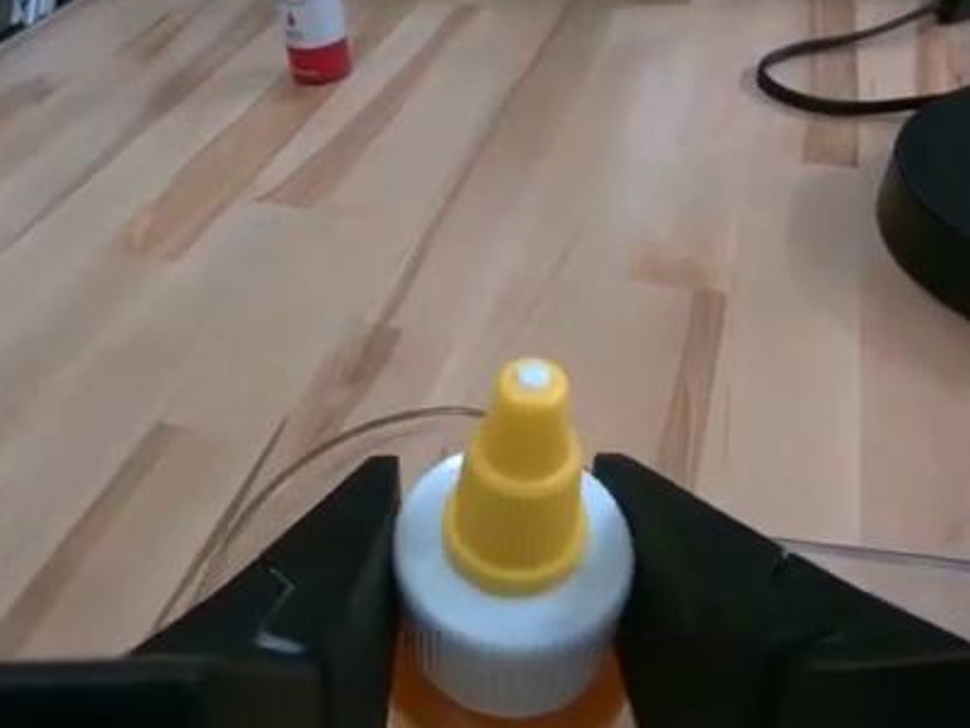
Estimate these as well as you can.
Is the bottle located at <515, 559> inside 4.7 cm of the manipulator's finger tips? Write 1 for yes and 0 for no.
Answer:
1
